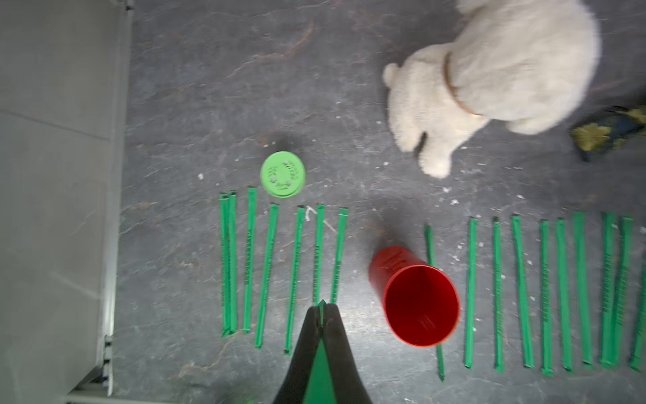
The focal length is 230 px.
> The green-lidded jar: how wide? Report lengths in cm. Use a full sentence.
The green-lidded jar measures 7.0 cm across.
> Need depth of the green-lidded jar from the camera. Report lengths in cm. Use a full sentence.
From the viewpoint of this photo, the green-lidded jar is 35.1 cm away.
